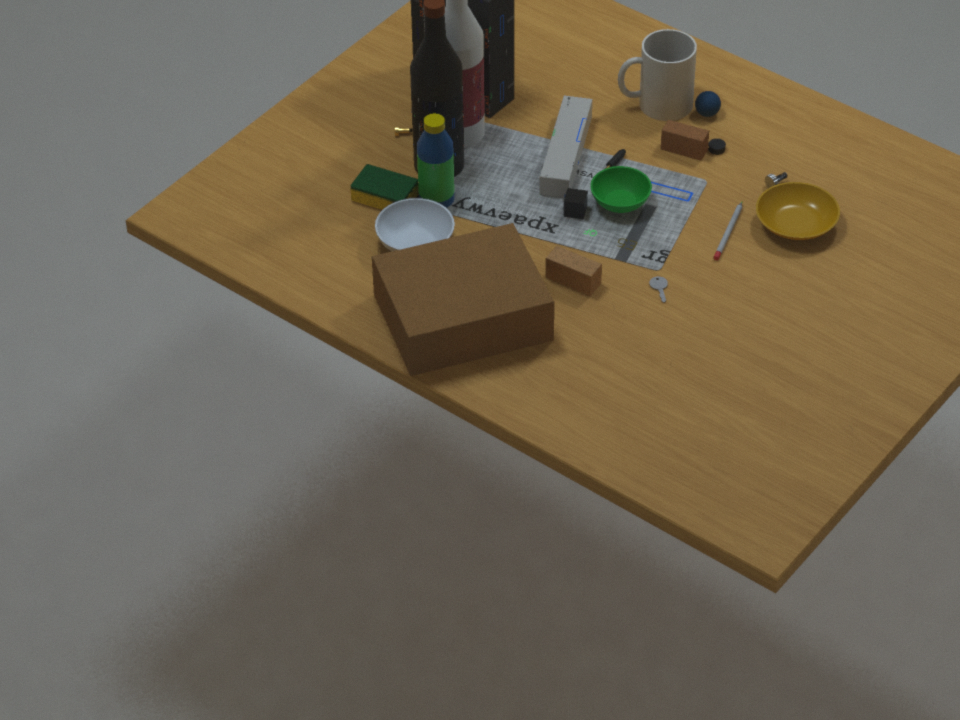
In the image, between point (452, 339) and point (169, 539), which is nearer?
point (452, 339)

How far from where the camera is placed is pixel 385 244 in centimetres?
354.7

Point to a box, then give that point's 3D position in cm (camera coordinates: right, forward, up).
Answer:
(684, 140), at (30.6, 370.4, 32.9)

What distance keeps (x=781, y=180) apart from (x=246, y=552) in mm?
1270

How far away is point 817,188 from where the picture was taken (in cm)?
363.1

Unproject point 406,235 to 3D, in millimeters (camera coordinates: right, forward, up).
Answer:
(-107, 3602, 181)

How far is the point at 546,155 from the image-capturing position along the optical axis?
12.049ft

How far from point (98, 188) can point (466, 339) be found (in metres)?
1.877

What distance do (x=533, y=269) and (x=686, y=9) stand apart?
7.112 feet

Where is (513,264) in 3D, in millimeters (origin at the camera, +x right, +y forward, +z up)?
(47, 3450, 133)

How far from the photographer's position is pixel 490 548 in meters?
4.377

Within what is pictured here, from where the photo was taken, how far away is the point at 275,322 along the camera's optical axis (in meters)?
4.789

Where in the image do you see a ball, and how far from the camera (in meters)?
(707,103), 3.761 meters

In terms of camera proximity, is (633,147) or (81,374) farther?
(81,374)

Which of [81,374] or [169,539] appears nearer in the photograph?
[169,539]

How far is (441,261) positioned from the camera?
3456 millimetres

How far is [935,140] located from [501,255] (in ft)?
6.380

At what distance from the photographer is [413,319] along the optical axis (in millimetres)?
3374

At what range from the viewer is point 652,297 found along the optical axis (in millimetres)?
3509
